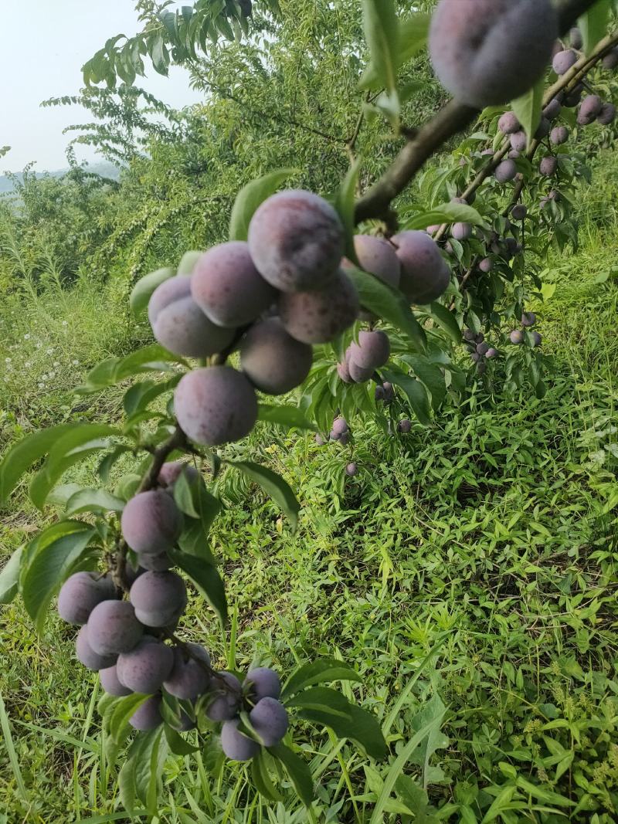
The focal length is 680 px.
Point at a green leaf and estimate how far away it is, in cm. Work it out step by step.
Pixel: (51, 564)
Edge pixels: (27, 612), (74, 520)
Span in pixels = √((74 - 27)² + (612 - 520)²) = 103 px
Real span ≈ 6.3 cm
Distance = focal length · real span / span in pixels = 680 · 6.3 / 103 = 41.6 cm
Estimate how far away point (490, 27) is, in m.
0.246
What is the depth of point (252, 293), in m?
0.276
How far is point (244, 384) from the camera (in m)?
0.302
